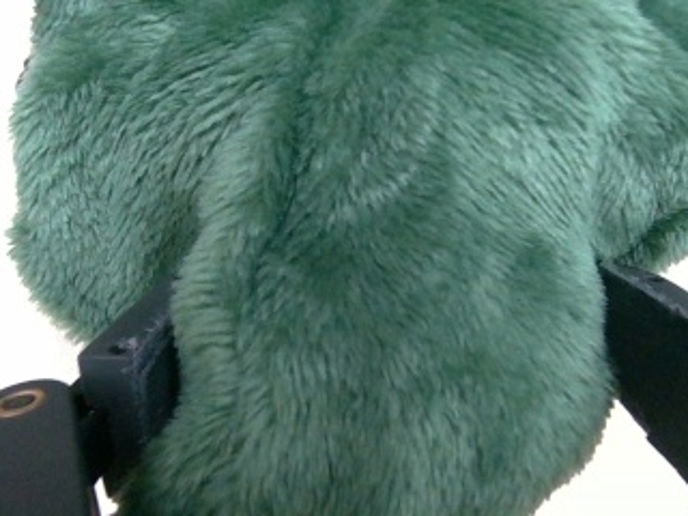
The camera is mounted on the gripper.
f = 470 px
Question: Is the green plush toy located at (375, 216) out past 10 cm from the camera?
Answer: No

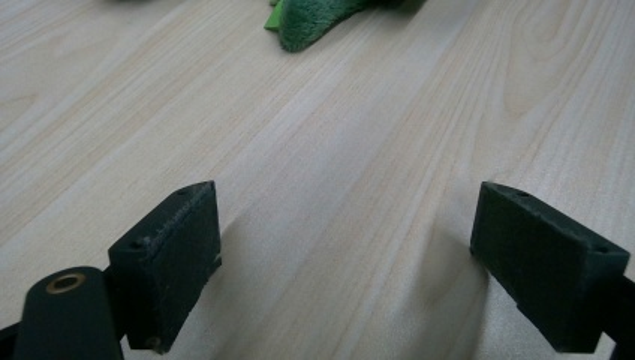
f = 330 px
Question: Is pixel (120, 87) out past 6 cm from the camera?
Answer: Yes

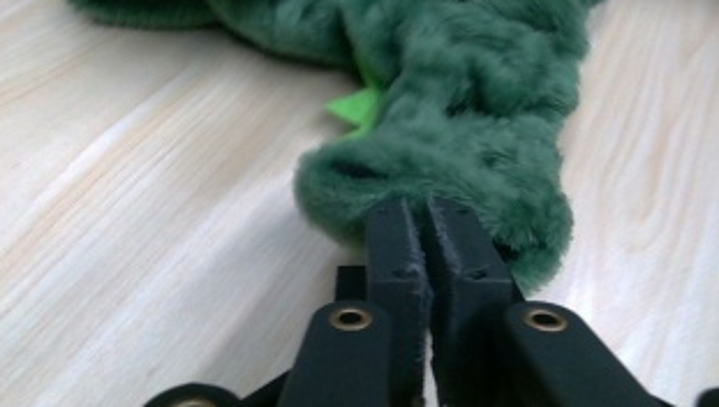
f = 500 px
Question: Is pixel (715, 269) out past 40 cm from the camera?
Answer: No

